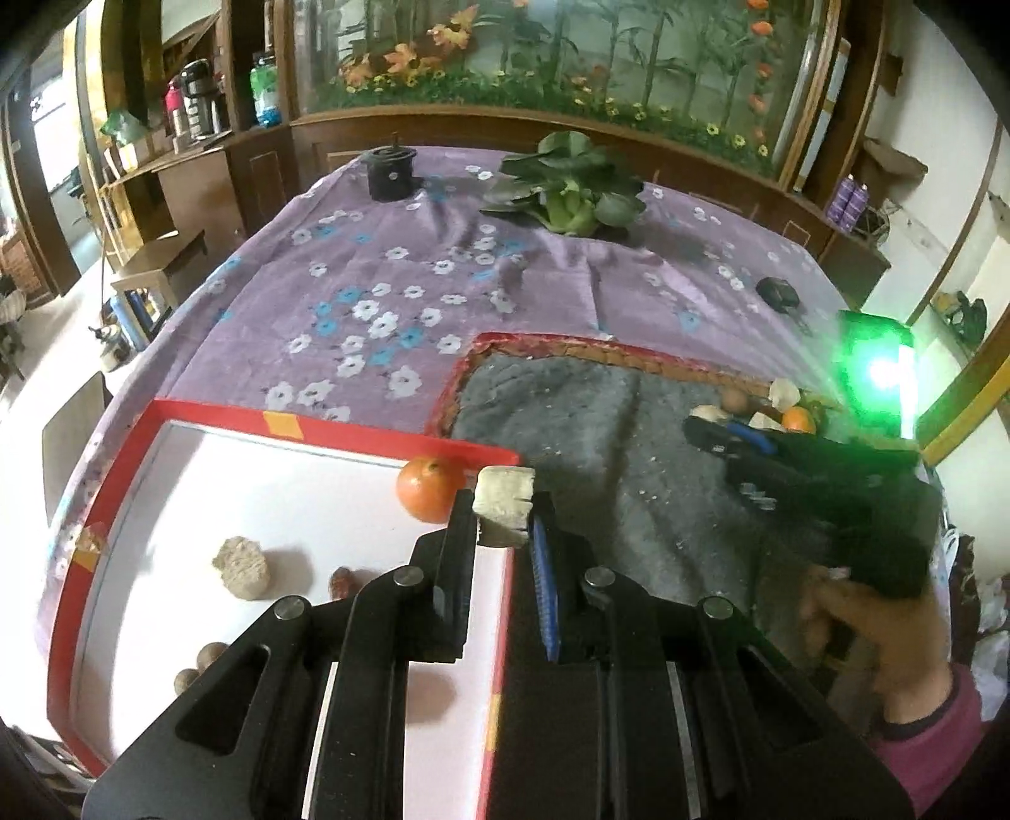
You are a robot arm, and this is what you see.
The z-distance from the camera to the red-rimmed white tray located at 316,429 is 19.8 cm.
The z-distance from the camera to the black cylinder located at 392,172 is 40.0 cm.
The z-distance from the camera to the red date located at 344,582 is 15.3 cm.
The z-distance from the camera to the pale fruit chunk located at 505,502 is 10.7 cm.
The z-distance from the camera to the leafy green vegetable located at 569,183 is 35.0 cm.
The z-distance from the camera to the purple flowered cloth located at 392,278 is 32.5 cm.
